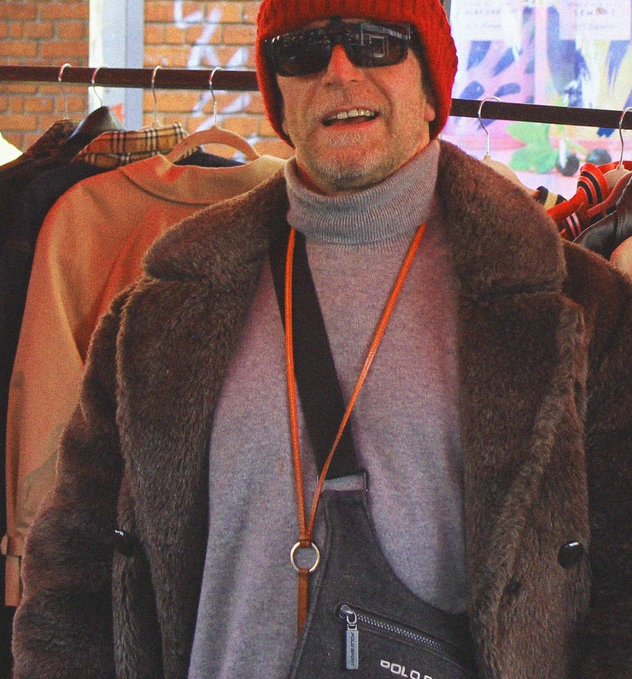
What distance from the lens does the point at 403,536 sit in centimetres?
216

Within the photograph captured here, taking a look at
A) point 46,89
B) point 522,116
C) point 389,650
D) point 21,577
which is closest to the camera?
point 389,650

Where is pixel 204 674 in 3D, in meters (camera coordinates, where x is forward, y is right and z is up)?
(2.22, -0.15, -0.45)

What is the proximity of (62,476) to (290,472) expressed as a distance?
0.40 m

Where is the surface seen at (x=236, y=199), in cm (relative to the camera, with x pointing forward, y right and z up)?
(247, -12, 21)

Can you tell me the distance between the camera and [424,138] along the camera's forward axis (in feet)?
7.94

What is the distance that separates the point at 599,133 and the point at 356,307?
5066 millimetres

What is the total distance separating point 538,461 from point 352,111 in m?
0.55

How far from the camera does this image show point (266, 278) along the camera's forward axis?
7.83 feet

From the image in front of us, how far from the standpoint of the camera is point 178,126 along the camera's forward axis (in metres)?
3.69

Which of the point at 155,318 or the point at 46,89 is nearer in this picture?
the point at 155,318

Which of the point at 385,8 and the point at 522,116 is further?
the point at 522,116

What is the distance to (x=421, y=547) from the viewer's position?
7.08 feet

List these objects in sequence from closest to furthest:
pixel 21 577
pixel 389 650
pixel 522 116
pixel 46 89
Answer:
pixel 389 650 < pixel 21 577 < pixel 522 116 < pixel 46 89

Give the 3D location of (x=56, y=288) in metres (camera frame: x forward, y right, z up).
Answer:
(3.35, -0.52, 0.10)

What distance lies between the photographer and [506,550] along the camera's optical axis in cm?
209

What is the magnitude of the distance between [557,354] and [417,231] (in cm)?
28

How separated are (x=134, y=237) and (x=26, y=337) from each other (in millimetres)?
296

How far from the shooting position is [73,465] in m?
2.43

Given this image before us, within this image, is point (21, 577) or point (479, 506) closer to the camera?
point (479, 506)

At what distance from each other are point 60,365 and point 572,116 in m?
1.18

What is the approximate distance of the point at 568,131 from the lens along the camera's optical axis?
24.0 ft

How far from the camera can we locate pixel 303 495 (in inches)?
85.4
